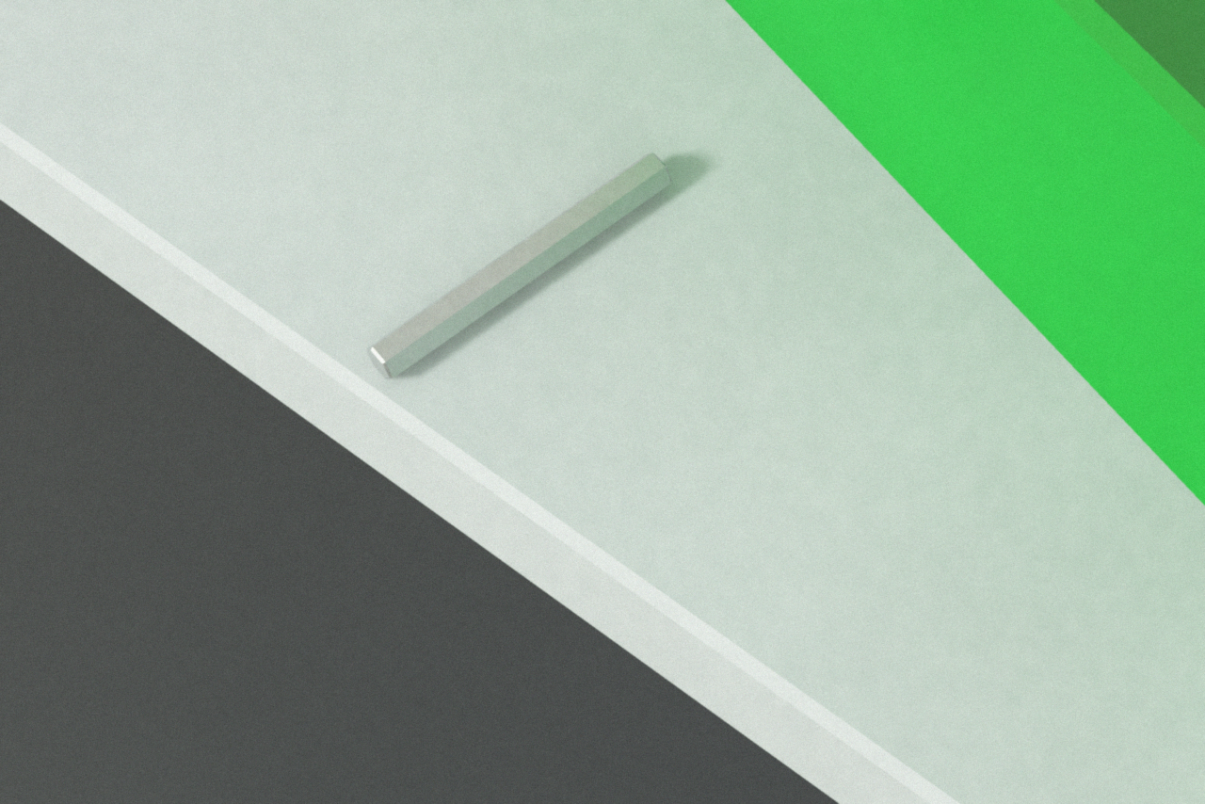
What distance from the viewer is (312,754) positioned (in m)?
1.150

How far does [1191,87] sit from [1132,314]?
0.064m

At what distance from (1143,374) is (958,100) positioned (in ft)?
0.165

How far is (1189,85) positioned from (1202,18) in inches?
0.55

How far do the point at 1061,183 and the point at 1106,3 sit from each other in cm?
7.1

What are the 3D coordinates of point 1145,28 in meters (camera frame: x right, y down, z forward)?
(0.092, -0.063, 0.444)

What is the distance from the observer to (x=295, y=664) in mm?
1168

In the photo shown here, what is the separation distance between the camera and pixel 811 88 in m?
0.441

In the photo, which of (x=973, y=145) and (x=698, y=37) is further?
(x=698, y=37)

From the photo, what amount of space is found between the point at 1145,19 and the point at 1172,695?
120 millimetres

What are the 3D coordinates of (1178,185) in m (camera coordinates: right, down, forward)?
(0.079, -0.030, 0.360)

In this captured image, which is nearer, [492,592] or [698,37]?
[698,37]

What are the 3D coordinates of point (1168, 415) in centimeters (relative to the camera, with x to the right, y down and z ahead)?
(8.6, 0.2, 40.1)

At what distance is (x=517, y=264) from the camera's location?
1.379ft

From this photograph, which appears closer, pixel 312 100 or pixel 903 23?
pixel 903 23

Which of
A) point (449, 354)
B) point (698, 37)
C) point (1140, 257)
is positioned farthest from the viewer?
point (698, 37)

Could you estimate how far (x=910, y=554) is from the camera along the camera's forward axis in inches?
15.92

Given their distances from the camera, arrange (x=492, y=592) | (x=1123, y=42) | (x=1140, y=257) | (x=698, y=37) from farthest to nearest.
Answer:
(x=492, y=592), (x=698, y=37), (x=1140, y=257), (x=1123, y=42)

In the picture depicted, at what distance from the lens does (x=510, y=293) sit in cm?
42.1

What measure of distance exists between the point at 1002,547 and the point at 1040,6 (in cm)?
8.7

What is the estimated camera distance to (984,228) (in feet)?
1.369

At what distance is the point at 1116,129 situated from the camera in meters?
0.365

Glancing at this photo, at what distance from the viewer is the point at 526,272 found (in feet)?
1.381
